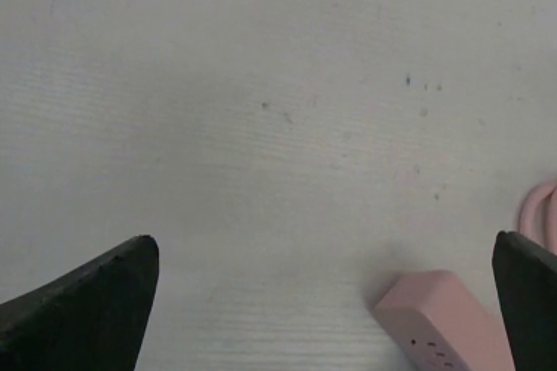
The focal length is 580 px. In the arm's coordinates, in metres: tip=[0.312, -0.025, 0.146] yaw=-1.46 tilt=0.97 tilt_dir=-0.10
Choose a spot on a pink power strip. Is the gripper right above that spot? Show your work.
Pink power strip: pixel (459, 346)
Where the gripper would land: (254, 222)
Offset right in the picture ≈ 0.086 m
Offset up in the picture ≈ -0.055 m
Picture right, in the arm's axes = (cos(yaw), sin(yaw)) = (cos(-1.46), sin(-1.46)) = (0.111, -0.994)
Picture up, in the arm's axes = (-sin(yaw), cos(yaw)) = (0.994, 0.111)
Move = offset right · picture right + offset up · picture up = 0.086 · (0.111, -0.994) + (-0.055) · (0.994, 0.111) = (-0.045, -0.092) m
Goal = tip + move = (0.312, -0.025) + (-0.045, -0.092) = (0.267, -0.117) m
Distance to move = √((-0.045)² + (-0.092)²) = 0.102 m
Lined up (within 0.02 m)? 0.102 ≥ 0.02, so no
